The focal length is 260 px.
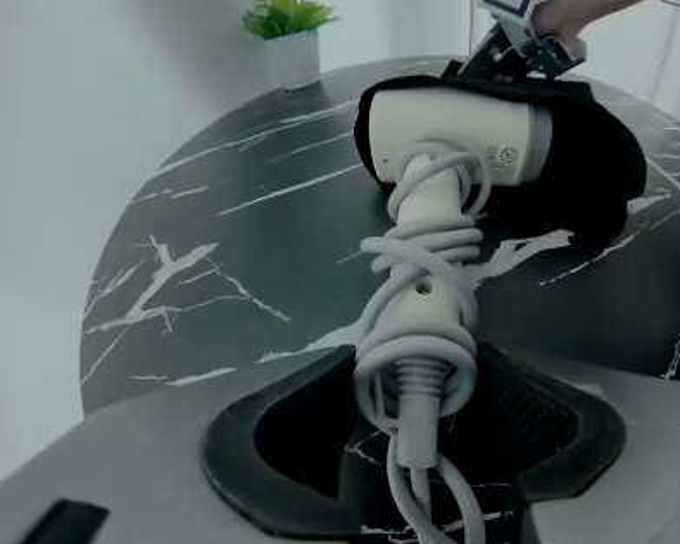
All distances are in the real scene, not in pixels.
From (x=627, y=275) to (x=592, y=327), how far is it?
4.9 centimetres

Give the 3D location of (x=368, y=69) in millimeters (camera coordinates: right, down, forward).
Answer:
(39, -401, 427)

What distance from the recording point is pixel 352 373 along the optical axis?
3.49 inches

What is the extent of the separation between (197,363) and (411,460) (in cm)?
12.5

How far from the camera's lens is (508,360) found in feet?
0.229

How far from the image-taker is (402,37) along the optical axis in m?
0.682

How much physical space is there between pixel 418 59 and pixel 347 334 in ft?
1.924

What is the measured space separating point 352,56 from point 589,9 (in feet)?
2.180

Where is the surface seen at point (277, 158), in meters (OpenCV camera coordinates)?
(-0.071, -0.117, 0.263)

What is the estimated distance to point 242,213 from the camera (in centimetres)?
21.9

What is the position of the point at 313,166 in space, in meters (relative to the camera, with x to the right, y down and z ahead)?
(-0.028, -0.097, 0.236)

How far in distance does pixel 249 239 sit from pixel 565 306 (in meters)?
0.209

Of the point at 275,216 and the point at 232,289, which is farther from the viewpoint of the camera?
the point at 275,216

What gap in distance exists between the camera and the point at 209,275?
0.606 feet

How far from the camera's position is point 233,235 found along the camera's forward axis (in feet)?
0.668

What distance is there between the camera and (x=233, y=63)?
37.7 cm

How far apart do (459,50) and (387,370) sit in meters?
0.829

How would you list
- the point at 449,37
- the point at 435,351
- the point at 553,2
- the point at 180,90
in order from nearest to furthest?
the point at 435,351
the point at 553,2
the point at 180,90
the point at 449,37

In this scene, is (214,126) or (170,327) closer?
(170,327)

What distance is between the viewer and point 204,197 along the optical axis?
250 millimetres

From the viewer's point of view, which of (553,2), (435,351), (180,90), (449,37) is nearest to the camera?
(435,351)

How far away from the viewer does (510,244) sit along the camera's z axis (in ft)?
0.445

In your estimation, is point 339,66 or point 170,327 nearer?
point 170,327
